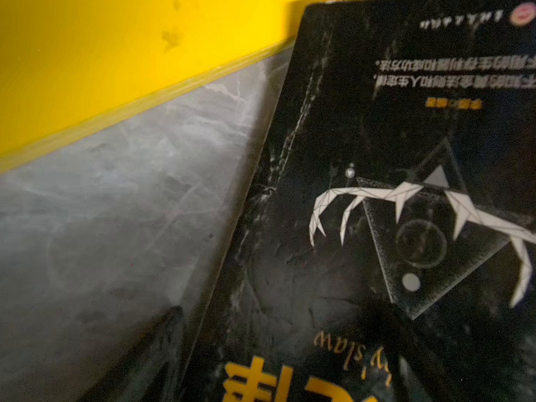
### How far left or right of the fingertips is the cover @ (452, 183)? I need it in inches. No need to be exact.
Right 2 in

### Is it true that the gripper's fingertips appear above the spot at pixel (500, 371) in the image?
Yes

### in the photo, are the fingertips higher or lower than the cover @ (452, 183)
Lower

